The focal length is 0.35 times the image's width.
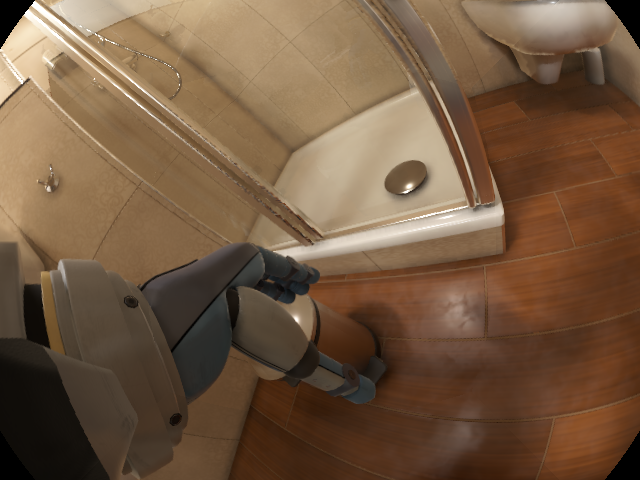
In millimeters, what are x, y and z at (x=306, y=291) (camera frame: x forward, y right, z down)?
(183, -11, 43)

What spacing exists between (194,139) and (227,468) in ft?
3.202

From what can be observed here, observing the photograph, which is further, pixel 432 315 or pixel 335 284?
pixel 335 284

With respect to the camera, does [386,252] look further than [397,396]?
Yes

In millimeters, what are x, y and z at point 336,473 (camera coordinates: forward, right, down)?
(301, 36, 516)

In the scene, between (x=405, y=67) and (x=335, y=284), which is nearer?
(x=405, y=67)

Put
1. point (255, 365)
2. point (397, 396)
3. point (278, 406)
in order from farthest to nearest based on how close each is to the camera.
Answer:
point (278, 406), point (397, 396), point (255, 365)

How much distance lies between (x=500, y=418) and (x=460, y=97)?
48.1cm

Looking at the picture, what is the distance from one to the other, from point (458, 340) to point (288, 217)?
1.492 feet

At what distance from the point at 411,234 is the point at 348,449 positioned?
481 millimetres

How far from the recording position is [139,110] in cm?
28.9

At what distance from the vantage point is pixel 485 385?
0.257m

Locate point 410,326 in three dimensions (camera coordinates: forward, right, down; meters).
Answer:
(0.431, 0.194, 0.186)

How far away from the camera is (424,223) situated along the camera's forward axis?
384mm

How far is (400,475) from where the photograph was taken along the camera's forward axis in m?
0.234

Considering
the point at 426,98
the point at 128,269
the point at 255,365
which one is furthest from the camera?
the point at 128,269

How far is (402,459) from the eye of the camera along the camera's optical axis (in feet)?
0.846

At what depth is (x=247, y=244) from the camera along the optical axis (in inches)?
4.44

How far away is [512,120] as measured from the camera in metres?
0.470

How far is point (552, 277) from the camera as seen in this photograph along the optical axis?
256 mm

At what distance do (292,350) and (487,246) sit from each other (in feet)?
1.465

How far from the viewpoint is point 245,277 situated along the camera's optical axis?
0.091 metres

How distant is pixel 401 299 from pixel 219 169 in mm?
487
